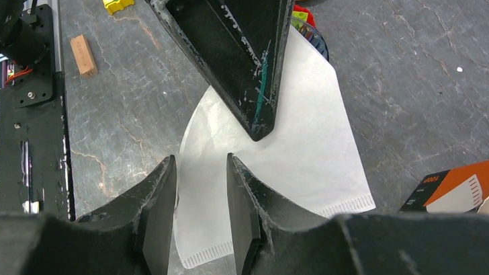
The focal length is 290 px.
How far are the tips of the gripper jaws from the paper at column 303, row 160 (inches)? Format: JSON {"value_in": 2.2}
